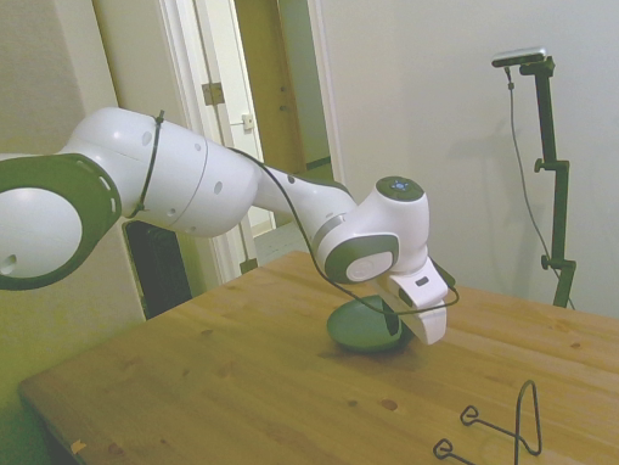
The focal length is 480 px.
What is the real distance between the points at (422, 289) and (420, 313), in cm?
3.7
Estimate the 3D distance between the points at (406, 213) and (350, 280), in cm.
12.0
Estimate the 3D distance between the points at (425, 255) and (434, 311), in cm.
8.5
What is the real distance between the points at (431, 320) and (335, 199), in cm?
23.3
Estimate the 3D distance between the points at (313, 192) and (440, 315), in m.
0.269
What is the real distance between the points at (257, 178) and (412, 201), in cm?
21.8
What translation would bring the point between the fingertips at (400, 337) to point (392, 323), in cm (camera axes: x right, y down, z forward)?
-1.6, -2.8, -0.6
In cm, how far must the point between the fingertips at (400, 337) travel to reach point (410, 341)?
3.5
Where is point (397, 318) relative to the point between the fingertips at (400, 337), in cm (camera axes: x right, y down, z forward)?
-0.7, -3.7, -0.5
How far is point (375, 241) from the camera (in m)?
0.645
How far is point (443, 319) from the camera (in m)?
0.733
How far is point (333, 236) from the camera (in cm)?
64.7
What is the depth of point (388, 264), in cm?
67.0
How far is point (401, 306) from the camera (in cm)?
77.6
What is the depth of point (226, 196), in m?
0.500
